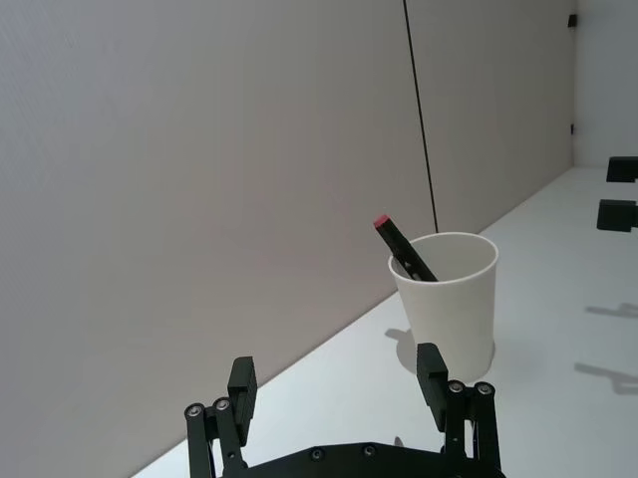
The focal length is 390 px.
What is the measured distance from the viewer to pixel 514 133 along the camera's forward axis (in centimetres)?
61.8

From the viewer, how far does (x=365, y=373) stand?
1.279 feet

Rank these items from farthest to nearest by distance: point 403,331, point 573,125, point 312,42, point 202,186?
1. point 573,125
2. point 403,331
3. point 312,42
4. point 202,186

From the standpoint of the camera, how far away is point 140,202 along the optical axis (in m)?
0.31

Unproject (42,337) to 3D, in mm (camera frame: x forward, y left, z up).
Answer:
(286, 205, -77)

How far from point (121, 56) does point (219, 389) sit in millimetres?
304

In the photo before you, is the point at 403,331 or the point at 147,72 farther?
the point at 403,331

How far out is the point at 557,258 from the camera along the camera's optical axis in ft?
1.62

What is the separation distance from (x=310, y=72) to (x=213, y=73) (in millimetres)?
100

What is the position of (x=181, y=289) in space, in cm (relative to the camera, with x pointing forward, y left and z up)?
(34.4, 12.1, -5.0)

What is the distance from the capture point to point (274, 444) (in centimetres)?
32.4

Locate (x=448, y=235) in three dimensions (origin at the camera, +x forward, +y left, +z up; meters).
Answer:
(0.364, -0.119, -0.003)

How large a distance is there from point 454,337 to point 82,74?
34.5 cm

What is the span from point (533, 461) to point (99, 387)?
33.8 centimetres

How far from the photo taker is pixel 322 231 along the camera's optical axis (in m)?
0.42

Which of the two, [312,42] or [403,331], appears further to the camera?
[403,331]

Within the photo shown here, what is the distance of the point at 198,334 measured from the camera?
0.36m

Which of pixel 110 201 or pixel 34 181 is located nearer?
pixel 34 181

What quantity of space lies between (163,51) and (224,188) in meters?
0.12

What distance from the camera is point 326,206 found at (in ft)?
1.39

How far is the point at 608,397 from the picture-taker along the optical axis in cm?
31.4

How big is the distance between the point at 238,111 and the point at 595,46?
66.3cm

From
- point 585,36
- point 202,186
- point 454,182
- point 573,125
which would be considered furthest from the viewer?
point 573,125
